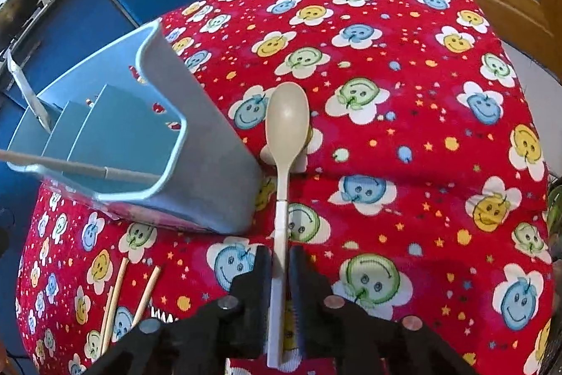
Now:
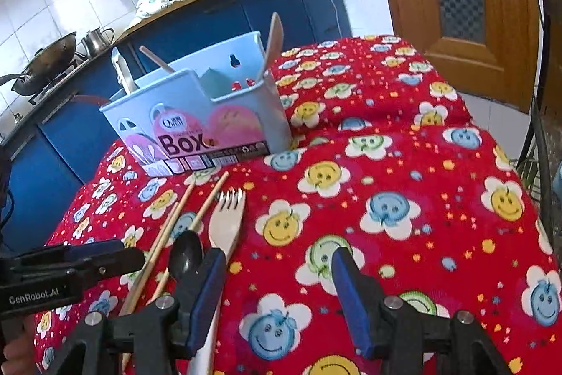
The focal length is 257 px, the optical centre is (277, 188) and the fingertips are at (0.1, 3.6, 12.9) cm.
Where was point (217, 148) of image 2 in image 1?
[143, 220]
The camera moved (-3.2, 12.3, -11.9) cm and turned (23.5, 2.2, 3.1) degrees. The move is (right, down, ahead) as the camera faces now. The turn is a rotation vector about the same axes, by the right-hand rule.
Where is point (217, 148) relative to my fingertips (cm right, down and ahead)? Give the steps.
Match in image 1: (143, 220)
Lens distortion: noticeable, but triangulation still works here
Corrected for the turn = (143, 220) rotated by (-23.5, -2.2, -3.1) degrees = (112, 352)
Shift in y = 352 − 148 = 204 px
Pixels from centre = 352 − 188 = 164 px
Depth = (focal length × move down − pixels from centre × move ahead) / shift = (257 × 12.3 − 164 × (-11.9)) / 204 = (3161.1 − (-1951.6)) / 204 = 5112.7 / 204 = 25.1 cm
Right of the camera ≈ -6.0 cm
Down from the camera ≈ -4.0 cm
From the fingertips = (right, down, depth) − fingertips = (-6.0, -4.0, 25.1) − (0.1, 3.6, 12.9) = (-6.1, -7.6, 12.2) cm
If I closed now, would that point be between the fingertips? no
